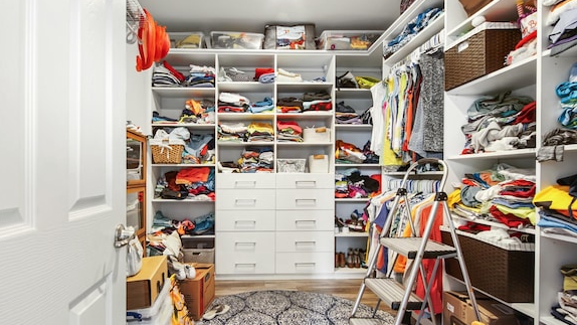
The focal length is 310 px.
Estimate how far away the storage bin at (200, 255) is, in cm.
287.1
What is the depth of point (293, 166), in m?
3.10
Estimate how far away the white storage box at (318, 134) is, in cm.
305.9
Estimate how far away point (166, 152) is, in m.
2.98
